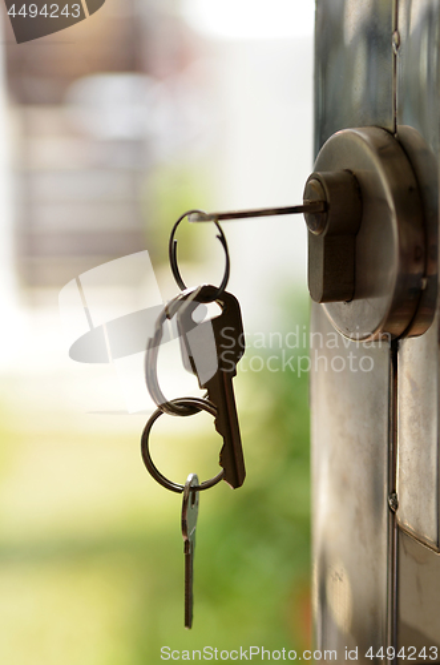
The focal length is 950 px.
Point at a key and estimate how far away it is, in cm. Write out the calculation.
Location: (217, 369)
Endpoints: (204, 289), (235, 486)
Span in pixels = sqrt((235 - 204)^2 + (486 - 289)^2) = 199 px
Real span: about 5.0 cm
Distance = focal length * real span / span in pixels = 950 * 5.0 / 199 = 23.9 cm
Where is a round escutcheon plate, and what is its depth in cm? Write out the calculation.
Location: (382, 234)
Endpoints: (374, 128), (387, 335)
Span in pixels = sqrt((387 - 374)^2 + (335 - 128)^2) = 207 px
Real span: about 4.7 cm
Distance = focal length * real span / span in pixels = 950 * 4.7 / 207 = 21.6 cm
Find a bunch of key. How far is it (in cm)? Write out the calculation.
Location: (217, 383)
Endpoints: (185, 216), (189, 627)
Span in pixels = sqrt((189 - 185)^2 + (627 - 216)^2) = 411 px
Real span: about 10.4 cm
Distance = focal length * real span / span in pixels = 950 * 10.4 / 411 = 24.0 cm
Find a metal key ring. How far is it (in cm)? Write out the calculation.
Location: (148, 456)
Endpoints: (170, 490), (182, 398)
Span in pixels = sqrt((182 - 170)^2 + (490 - 398)^2) = 93 px
Real span: about 2.3 cm
Distance = focal length * real span / span in pixels = 950 * 2.3 / 93 = 23.5 cm
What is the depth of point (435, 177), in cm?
20.7
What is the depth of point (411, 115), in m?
0.213
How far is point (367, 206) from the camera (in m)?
0.219
